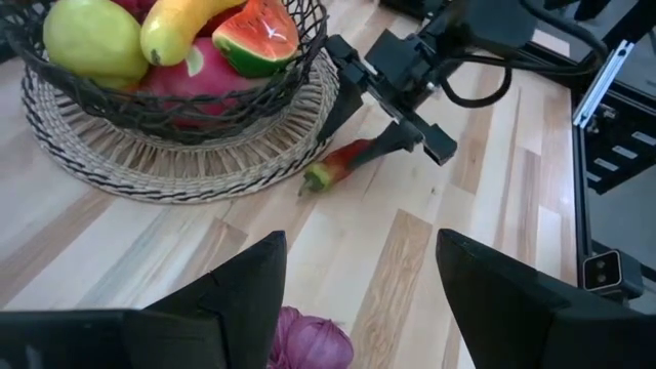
Which way is the watermelon slice near (256, 37) from the fingertips, left or right, and how far, in centimeters? A rough figure will do.
Answer:
Close to 8 centimetres to the left.
Is the green rind near (253, 66) right of the gripper or left of it?
Answer:
From what I can see, left.
how far do I still have to push forward to be even with the green rind near (253, 66)
Answer in centimeters. A rough figure will do.
Answer:
That'd be 24 centimetres.
In the wrist cam view, is the watermelon slice near (256, 37) up or down from where the gripper points, and by how much, in centimeters? A rough figure will do.
Answer:
Nudge it 8 centimetres up.
Looking at this photo, what's the depth of the watermelon slice near (256, 37), in centimeters? A rough figure will do.
Answer:
Its depth is about 32 centimetres.
